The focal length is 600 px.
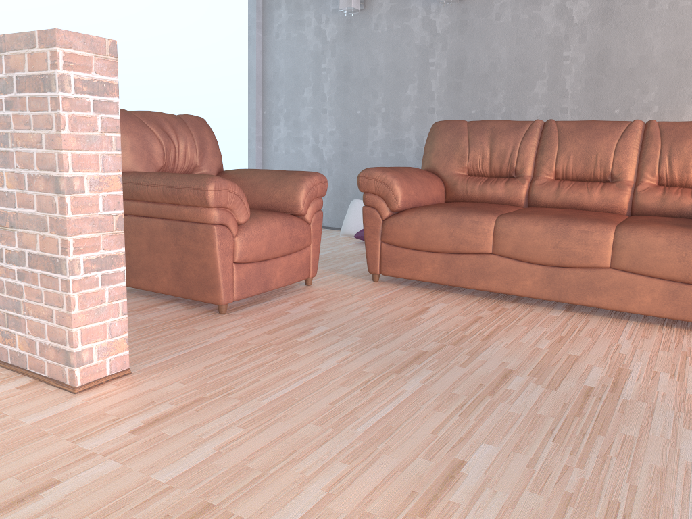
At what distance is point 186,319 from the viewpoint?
8.58 ft

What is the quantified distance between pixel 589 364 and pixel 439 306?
89cm

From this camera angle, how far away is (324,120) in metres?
5.48

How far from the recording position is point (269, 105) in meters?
5.77

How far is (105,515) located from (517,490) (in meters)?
0.90

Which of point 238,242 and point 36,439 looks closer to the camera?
point 36,439

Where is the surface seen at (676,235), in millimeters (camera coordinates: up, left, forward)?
(105, -1449, 2630)

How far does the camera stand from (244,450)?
1518mm

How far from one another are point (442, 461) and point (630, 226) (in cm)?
178

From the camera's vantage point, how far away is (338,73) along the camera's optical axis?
534 centimetres

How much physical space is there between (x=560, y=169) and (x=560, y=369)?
169cm

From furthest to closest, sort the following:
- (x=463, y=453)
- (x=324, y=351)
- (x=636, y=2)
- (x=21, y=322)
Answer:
1. (x=636, y=2)
2. (x=324, y=351)
3. (x=21, y=322)
4. (x=463, y=453)

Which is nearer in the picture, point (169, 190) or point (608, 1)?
point (169, 190)

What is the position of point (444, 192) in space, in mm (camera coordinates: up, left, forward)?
(423, -625, 3807)

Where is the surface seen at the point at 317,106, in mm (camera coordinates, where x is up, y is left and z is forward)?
(1404, 257, 5498)

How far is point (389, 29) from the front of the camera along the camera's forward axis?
198 inches

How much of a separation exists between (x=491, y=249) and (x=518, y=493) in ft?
6.00

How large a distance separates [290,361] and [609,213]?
2045 millimetres

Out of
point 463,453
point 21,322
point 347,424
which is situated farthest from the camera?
point 21,322

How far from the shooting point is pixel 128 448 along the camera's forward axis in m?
1.51

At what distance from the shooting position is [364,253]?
4.38m

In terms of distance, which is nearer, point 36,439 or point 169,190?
point 36,439

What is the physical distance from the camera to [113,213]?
73.4 inches
